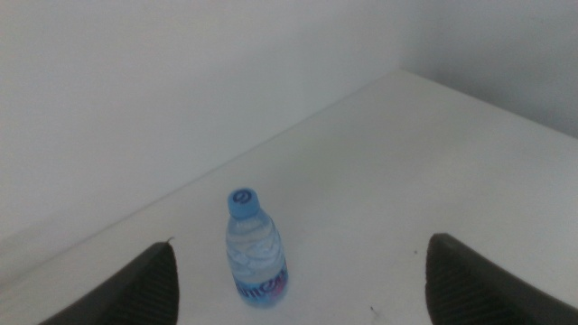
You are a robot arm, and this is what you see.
the bottle ahead of fingertips along the approach axis ... 0.277 metres
sideways alignment to the bottle ... left 0.038 metres
